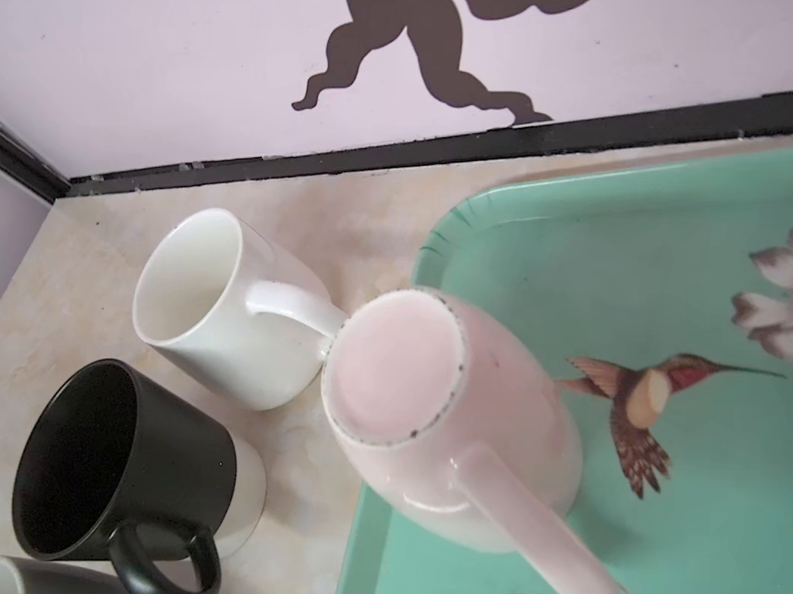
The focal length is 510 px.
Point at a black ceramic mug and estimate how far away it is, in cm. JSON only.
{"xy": [141, 485], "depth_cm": 22.0}
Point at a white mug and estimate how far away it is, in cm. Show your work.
Location: (237, 312)
Opposite edges: (191, 376), (279, 246)
Size in pixels = √((279 − 191)² + (376 − 246)²) = 157 px
True size ≈ 8.1 cm
Distance = focal length × true size ÷ size in pixels = 510 × 8.1 ÷ 157 = 26.3 cm
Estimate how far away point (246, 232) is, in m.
0.265
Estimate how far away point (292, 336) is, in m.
0.280
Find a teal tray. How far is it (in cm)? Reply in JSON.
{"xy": [610, 264], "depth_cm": 24.5}
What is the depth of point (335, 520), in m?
0.270
